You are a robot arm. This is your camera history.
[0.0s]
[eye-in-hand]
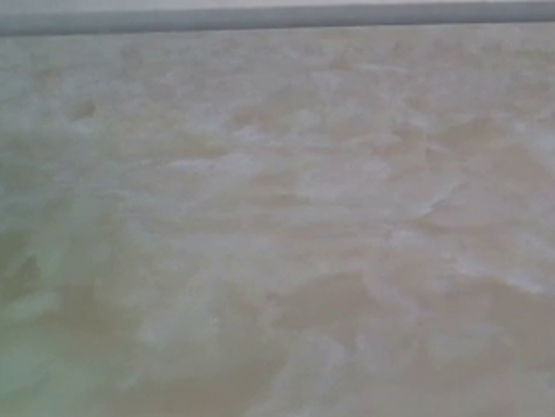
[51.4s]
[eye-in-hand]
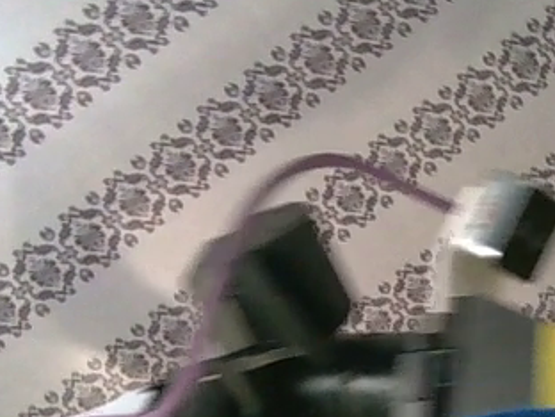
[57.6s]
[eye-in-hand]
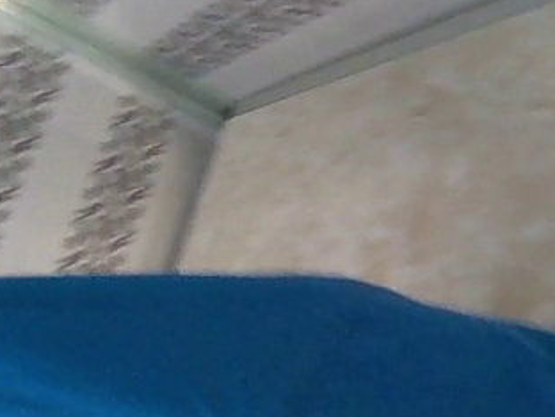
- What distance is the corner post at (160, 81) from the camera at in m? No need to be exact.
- 0.87m
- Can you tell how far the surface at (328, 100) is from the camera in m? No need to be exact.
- 0.66m
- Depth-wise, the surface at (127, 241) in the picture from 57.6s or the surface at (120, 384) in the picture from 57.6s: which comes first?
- the surface at (120, 384) in the picture from 57.6s
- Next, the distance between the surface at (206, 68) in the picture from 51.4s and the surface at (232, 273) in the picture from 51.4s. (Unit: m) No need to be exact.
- 0.44m
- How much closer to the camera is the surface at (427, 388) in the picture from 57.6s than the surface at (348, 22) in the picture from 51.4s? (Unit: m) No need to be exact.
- 0.52m
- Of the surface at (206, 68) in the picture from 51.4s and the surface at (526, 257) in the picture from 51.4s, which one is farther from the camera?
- the surface at (206, 68) in the picture from 51.4s
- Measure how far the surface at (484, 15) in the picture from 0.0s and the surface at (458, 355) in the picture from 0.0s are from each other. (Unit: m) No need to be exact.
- 0.29m
